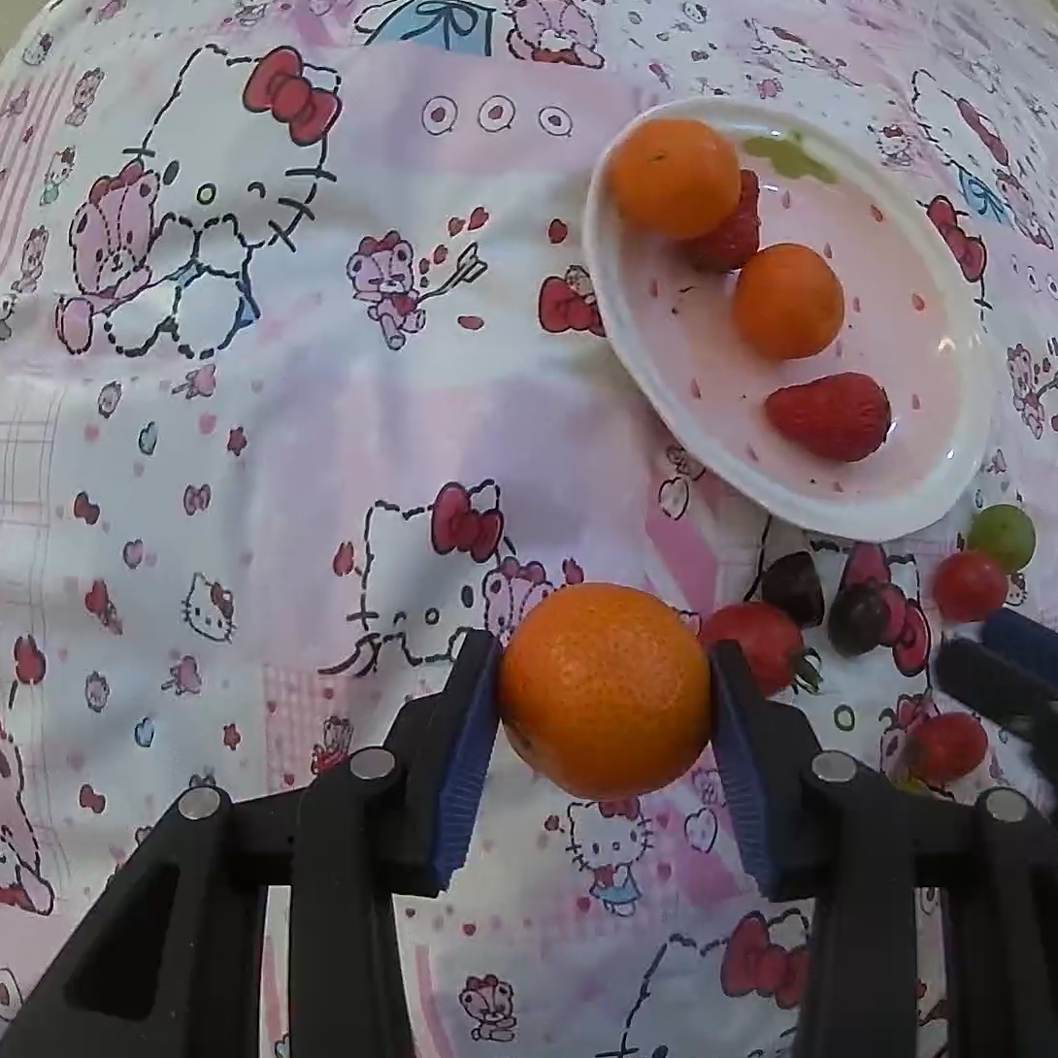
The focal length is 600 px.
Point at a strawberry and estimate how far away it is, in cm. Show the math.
Location: (837, 418)
Opposite edges: (819, 378), (841, 461)
Apparent span = sqrt((841 - 819)^2 + (461 - 378)^2) = 86 px
Actual span: about 3.2 cm
Distance = focal length * actual span / apparent span = 600 * 3.2 / 86 = 22.3 cm
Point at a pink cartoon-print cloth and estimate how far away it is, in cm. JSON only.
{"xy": [238, 387], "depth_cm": 14.3}
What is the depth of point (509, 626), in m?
0.167
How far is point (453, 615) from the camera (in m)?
0.162
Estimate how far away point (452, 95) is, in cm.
18.8
